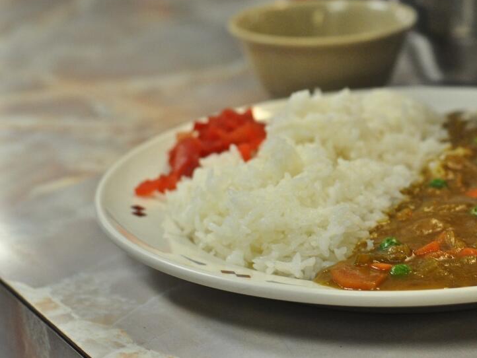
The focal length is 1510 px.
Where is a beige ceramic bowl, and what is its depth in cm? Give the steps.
Position in the image: (324, 41)
Opposite edges: (244, 45), (404, 36)
Span in pixels = √((404 − 244)² + (45 − 36)²) = 160 px
Actual span ≈ 8.4 cm
Distance = focal length × actual span ÷ span in pixels = 1510 × 8.4 ÷ 160 = 79.3 cm
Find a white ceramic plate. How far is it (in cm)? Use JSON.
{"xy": [228, 277], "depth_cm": 57.9}
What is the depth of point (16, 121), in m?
0.820
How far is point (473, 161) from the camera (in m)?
0.687
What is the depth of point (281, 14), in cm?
82.2
